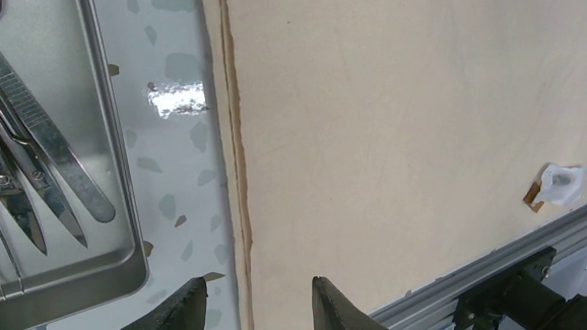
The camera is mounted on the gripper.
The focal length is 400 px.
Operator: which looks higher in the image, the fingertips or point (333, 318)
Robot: In the image, the fingertips appear higher than point (333, 318).
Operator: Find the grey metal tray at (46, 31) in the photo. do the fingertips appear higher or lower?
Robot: The fingertips are lower in the photo.
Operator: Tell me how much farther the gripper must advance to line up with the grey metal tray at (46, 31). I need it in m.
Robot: Around 0.082 m to go.
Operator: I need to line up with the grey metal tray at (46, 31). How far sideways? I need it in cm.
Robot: Probably 8.7 cm to the left.
